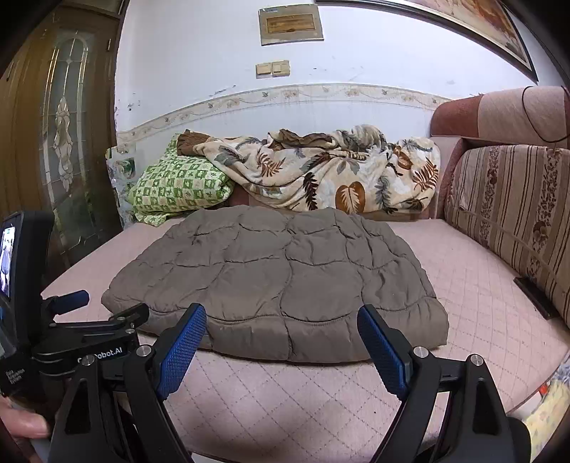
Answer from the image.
How far off is point [310, 346] from whoever took this picture? Answer: Close to 0.218 meters.
I'm trying to figure out if point [423, 361] or point [117, 220] is closer to the camera. Which? Answer: It looks like point [423, 361] is nearer.
Please tell me the depth of point [122, 188] as seen from the camera. Answer: I'd estimate 0.983 meters.
Say which is nearer to the lens: point [296, 425] or point [389, 118]. Answer: That would be point [296, 425].
does point [151, 103] exceed 0.4 meters in distance from the camera Answer: yes
Determine the distance from point [296, 425] to point [151, 103]. Answer: roughly 1.558 meters
